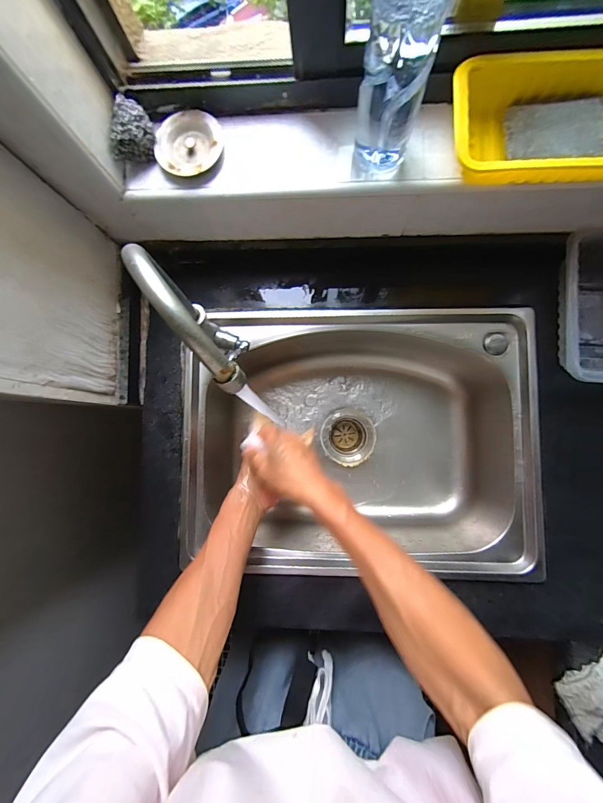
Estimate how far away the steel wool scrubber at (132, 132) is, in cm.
41.2
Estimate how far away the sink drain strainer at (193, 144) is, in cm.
42.5
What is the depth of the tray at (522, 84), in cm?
37.9
